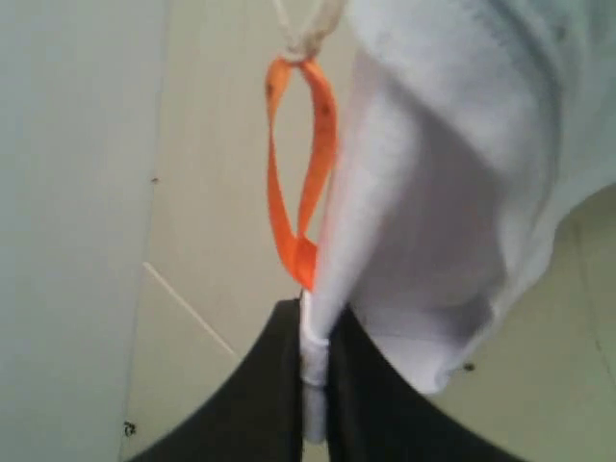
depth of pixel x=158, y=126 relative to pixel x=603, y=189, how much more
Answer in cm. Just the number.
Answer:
24.9
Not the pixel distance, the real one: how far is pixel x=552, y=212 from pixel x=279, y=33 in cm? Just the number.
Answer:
22.9
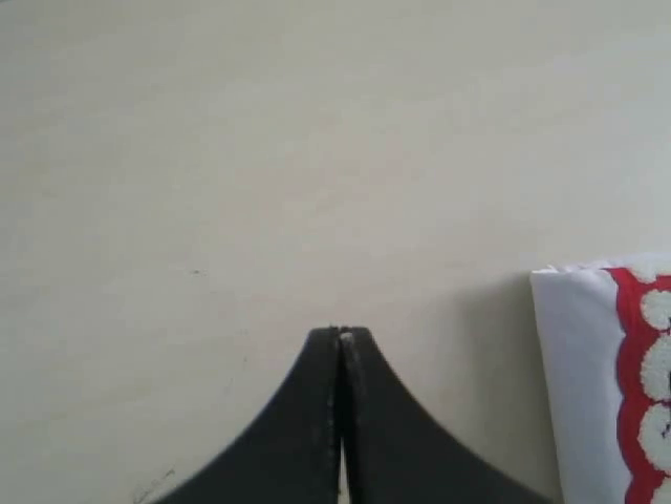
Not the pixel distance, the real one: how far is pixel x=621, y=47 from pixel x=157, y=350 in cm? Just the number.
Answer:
37.3
